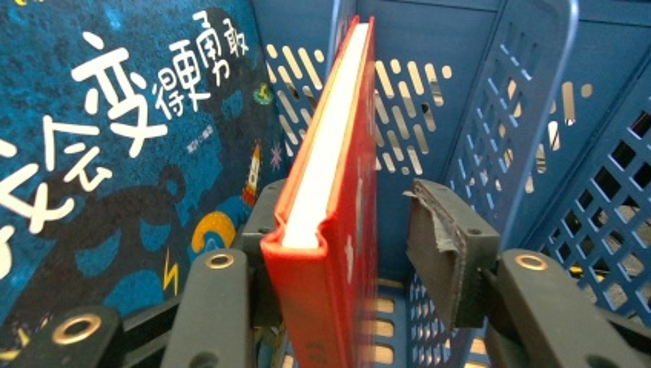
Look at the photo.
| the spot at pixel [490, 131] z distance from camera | 0.172 m |
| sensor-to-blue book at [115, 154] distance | 0.112 m |
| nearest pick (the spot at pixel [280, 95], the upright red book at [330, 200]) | the upright red book at [330, 200] |
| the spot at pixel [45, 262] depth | 0.091 m |
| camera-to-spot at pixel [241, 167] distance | 0.196 m |
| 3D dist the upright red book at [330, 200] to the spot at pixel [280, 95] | 0.202 m |
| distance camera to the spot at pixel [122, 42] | 0.114 m |
